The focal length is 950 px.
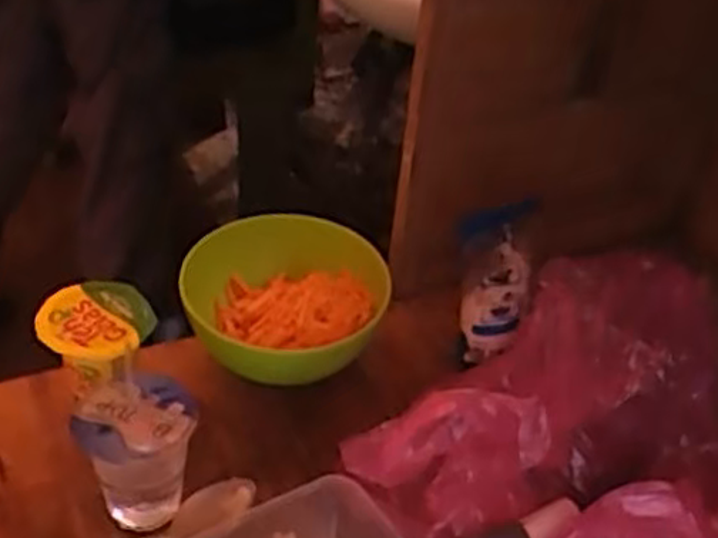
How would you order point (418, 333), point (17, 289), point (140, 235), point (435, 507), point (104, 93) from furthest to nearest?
point (17, 289) → point (140, 235) → point (104, 93) → point (418, 333) → point (435, 507)

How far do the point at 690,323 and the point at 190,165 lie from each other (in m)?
1.744

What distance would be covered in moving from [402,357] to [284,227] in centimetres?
14.3

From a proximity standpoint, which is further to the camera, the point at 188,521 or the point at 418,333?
the point at 418,333

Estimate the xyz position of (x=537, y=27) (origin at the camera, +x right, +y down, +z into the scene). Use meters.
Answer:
(0.125, -0.169, 0.660)

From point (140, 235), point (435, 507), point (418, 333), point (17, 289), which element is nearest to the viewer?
point (435, 507)

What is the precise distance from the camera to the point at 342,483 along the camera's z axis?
586 mm

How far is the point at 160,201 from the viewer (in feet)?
5.148

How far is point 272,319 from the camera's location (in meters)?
0.709

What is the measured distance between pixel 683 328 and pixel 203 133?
155.7 cm

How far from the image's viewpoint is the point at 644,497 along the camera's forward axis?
1.844 feet

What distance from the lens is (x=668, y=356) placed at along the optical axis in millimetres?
620

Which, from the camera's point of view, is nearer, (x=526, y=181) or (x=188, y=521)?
(x=188, y=521)

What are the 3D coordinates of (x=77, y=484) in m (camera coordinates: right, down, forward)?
(-0.187, 0.144, 0.637)

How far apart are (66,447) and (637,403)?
0.399 meters

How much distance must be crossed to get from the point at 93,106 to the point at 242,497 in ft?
2.995

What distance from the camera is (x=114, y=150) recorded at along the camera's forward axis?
1.510m

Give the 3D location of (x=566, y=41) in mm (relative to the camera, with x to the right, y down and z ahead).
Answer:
(150, -164, 683)

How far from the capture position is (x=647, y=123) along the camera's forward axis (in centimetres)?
76.9

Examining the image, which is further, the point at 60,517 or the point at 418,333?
the point at 418,333

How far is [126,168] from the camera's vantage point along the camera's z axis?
1.538 meters

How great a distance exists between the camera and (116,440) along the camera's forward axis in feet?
1.821

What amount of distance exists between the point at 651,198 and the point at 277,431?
39.5 cm
